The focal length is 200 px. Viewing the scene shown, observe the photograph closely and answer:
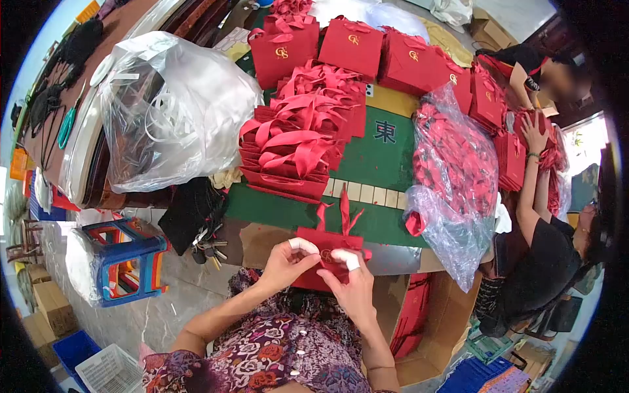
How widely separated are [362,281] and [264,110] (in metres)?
0.34

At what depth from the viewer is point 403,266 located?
1.377 feet

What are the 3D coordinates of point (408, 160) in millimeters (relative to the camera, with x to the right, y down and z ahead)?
(248, -83, 441)

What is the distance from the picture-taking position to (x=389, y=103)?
456mm

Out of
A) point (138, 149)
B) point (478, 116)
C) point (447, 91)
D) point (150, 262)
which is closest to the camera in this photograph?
point (138, 149)

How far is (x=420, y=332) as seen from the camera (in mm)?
679

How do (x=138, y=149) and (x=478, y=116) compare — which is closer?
(x=138, y=149)

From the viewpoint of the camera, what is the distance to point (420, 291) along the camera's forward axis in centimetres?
68.8

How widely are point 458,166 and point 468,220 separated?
0.468 feet

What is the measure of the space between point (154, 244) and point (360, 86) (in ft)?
3.29

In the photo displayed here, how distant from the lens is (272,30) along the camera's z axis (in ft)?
1.18

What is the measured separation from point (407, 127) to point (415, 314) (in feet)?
2.56

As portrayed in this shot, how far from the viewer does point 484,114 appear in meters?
0.38

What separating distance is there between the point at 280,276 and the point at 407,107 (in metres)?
0.50

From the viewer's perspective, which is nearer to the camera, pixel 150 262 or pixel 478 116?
pixel 478 116

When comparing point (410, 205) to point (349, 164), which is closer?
point (410, 205)

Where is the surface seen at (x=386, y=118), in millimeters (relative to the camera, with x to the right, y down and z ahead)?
(203, -192, 455)

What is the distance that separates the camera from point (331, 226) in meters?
0.43

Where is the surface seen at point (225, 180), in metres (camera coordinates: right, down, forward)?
(-0.169, -0.031, 0.404)

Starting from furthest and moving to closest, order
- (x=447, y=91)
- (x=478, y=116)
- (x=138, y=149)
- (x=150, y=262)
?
(x=150, y=262) > (x=478, y=116) > (x=447, y=91) > (x=138, y=149)

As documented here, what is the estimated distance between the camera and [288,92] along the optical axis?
1.089ft

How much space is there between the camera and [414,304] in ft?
2.24

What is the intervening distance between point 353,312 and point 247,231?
0.909 ft
